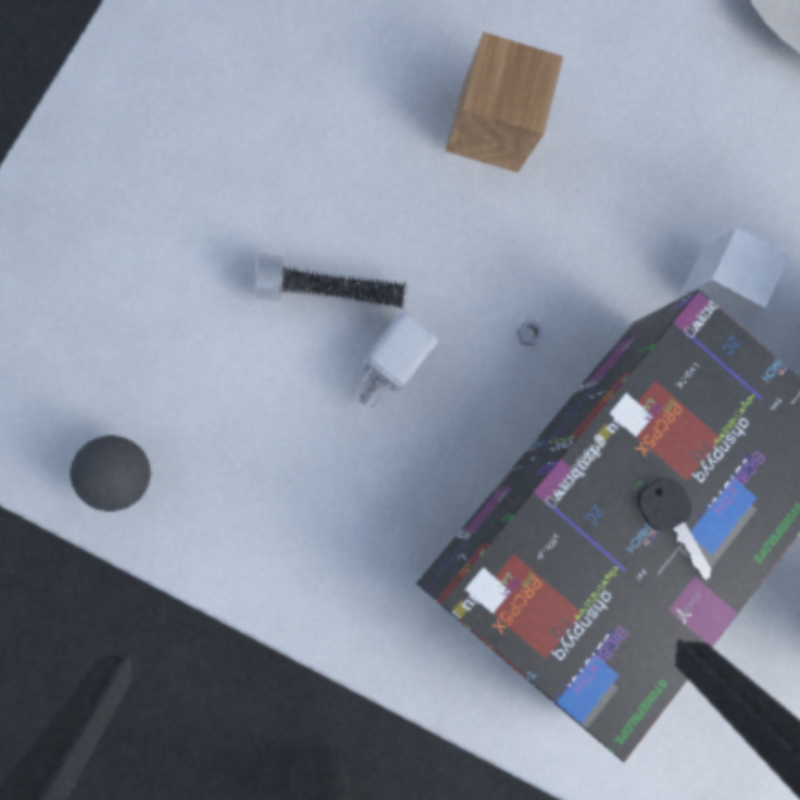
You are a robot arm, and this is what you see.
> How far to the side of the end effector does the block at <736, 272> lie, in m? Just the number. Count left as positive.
-0.208
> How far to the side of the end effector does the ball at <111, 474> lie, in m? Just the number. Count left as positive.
+0.123
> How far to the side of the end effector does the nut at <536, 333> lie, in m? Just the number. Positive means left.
-0.104
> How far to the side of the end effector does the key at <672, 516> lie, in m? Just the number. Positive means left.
-0.147
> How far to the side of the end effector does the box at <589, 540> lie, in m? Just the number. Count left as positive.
-0.108
